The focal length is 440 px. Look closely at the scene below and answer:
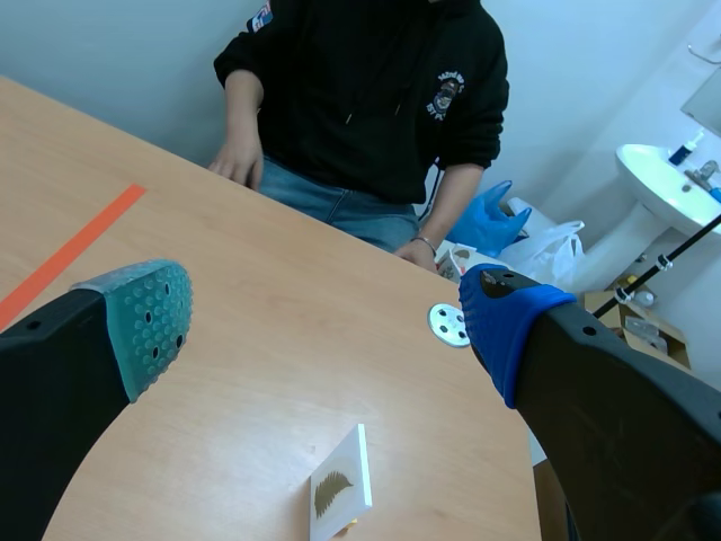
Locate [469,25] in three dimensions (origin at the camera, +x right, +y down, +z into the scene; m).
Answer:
(0.193, -0.462, 0.830)

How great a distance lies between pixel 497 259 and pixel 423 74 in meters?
1.167

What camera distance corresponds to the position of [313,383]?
0.486 meters

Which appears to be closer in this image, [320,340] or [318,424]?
[318,424]

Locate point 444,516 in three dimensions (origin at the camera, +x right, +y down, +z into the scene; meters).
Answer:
(0.078, 0.253, 0.445)

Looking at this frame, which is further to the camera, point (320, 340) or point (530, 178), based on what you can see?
point (530, 178)

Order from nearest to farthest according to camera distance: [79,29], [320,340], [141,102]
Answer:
[320,340] < [79,29] < [141,102]

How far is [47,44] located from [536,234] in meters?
1.665

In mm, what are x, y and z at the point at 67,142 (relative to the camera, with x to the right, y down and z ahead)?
(-394, -165, 571)

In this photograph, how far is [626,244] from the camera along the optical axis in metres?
1.901

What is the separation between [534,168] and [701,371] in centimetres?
115.4

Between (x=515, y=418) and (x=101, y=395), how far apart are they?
1.852 feet

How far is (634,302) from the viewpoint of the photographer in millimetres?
1889

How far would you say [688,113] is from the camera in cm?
185.0

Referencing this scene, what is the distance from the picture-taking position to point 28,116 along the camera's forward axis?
573 millimetres

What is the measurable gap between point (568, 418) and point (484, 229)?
1.748 meters

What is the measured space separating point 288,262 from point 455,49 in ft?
1.804

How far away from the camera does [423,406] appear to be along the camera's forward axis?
0.525 meters

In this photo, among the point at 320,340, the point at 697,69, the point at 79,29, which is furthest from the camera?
the point at 697,69

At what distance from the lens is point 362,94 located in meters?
0.849

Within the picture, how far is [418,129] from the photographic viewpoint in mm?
920

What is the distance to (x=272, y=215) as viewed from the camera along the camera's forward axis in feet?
2.106
